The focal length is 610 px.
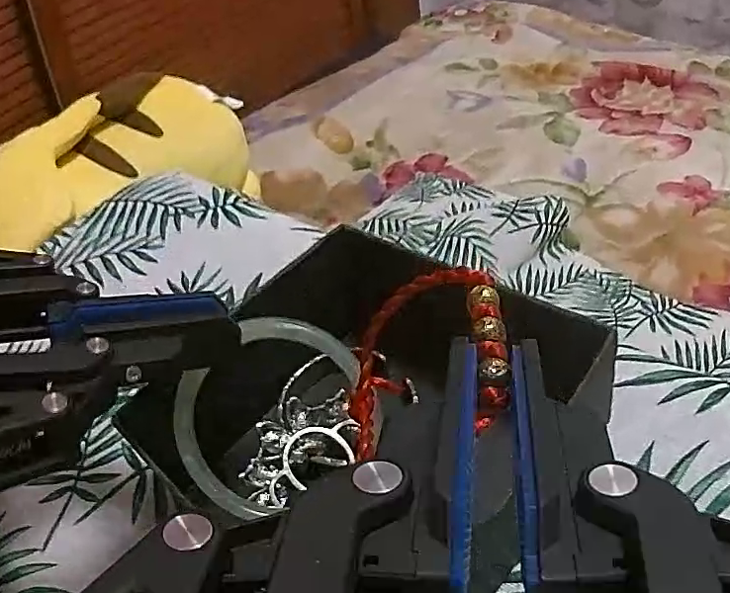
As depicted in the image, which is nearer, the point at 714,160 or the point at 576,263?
the point at 576,263

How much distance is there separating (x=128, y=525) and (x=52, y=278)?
4.31 inches

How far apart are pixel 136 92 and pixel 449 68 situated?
0.635 metres

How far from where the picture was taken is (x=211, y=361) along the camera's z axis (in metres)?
0.195

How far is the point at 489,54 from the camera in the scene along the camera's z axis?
1134 mm

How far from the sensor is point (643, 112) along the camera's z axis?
0.929 metres

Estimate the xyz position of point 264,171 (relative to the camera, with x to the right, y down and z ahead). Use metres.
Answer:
(-0.148, -0.175, 0.863)

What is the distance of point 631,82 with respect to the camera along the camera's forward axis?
1007mm

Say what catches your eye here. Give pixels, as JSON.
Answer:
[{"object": "red cord bracelet", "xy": [389, 344]}]

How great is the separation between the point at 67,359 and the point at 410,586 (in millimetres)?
118

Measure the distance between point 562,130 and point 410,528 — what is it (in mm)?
947

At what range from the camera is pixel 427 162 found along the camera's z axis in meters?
0.910

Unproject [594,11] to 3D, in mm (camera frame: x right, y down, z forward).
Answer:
(766, -976, 1816)

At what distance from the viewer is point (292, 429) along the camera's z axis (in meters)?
0.227

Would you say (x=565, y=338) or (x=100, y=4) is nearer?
(x=565, y=338)

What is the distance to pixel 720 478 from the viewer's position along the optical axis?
0.623ft

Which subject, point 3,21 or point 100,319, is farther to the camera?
point 3,21

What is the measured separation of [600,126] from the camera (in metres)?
0.916
